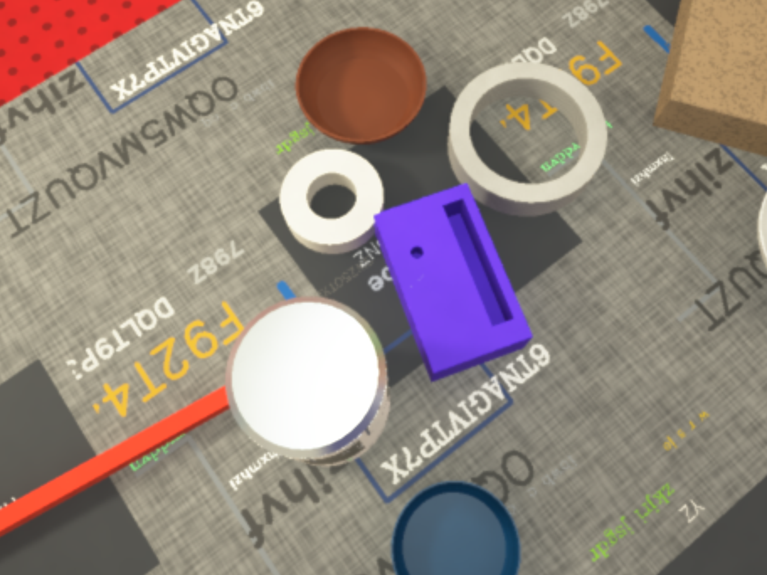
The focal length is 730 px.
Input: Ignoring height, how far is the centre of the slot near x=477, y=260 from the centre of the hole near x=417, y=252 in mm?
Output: 36 mm
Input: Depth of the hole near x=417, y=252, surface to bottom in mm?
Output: 13 mm
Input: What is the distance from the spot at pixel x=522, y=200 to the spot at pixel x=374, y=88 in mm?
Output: 131 mm
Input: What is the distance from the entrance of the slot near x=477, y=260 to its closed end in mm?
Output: 25 mm
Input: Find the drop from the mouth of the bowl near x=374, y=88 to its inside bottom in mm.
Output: 19 mm
